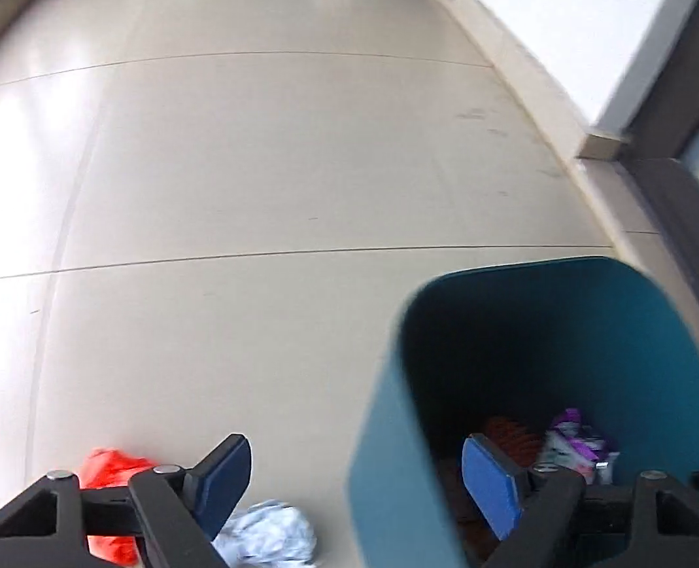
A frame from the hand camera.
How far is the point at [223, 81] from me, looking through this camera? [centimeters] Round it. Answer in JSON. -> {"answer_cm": 85}
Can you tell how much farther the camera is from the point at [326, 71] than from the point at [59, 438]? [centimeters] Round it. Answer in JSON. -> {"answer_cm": 51}
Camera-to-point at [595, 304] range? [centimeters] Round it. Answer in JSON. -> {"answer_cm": 32}
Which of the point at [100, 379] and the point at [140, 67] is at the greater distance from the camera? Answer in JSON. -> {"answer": "point at [140, 67]"}
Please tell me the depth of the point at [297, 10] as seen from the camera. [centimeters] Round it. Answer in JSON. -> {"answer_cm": 112}
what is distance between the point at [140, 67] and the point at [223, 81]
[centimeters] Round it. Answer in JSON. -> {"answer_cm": 19}
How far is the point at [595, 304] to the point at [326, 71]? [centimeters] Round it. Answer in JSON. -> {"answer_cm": 77}
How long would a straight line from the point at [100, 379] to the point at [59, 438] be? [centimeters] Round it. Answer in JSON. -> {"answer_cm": 8}
